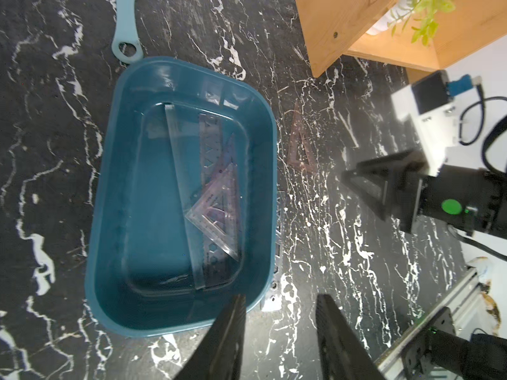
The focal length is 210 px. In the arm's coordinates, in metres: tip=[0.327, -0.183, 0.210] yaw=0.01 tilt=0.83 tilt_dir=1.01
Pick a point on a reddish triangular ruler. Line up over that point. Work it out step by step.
Reddish triangular ruler: pixel (299, 131)
Spot straight below the gripper: (201, 258)
Offset right in the picture ≈ 0.148 m
Offset up in the picture ≈ 0.191 m
Picture right, in the arm's axes = (cos(yaw), sin(yaw)) = (cos(0.01), sin(0.01)) = (1.000, 0.010)
Picture up, in the arm's axes = (-sin(yaw), cos(yaw)) = (-0.010, 1.000)
Move = offset right × picture right + offset up × picture up = 0.148 × (1.000, 0.010) + 0.191 × (-0.010, 1.000) = (0.146, 0.192) m
New position = tip + move = (0.327, -0.183) + (0.146, 0.192) = (0.473, 0.009) m
Length of the move = √(0.146² + 0.192²) = 0.241 m
Lined up before the move (within 0.02 m)? 0.241 ≥ 0.02, so no
